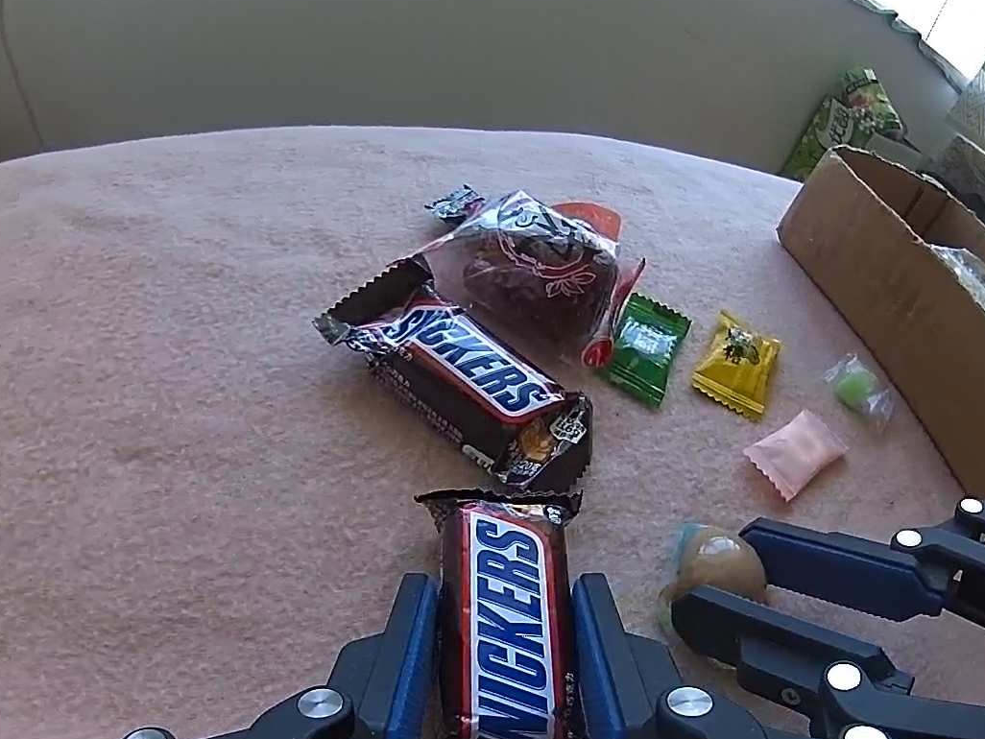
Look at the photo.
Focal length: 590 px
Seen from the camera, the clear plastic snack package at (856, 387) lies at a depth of 204 millimeters.
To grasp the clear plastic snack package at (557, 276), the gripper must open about 56 millimeters.
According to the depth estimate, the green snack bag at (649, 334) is 196 millimeters from the camera.
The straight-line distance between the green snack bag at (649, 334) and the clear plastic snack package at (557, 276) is 45 millimeters.
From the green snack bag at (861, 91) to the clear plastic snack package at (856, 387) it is 820 millimeters.
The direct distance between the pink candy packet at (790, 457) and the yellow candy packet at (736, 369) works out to 36 millimeters.
